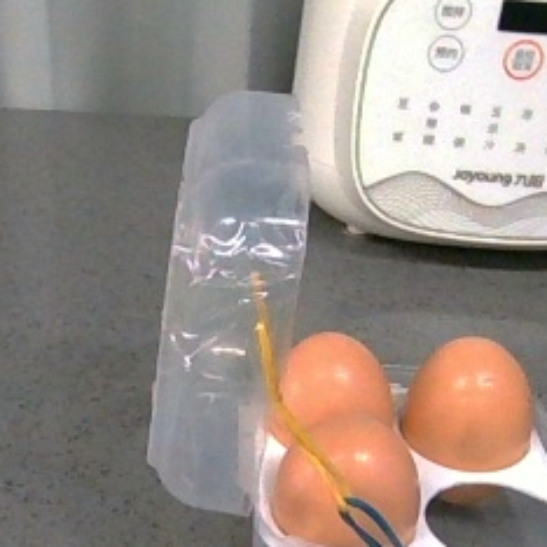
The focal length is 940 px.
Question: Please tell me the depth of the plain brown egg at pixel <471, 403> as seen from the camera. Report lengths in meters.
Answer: 0.299 m

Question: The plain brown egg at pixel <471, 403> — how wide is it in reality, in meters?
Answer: 0.040 m

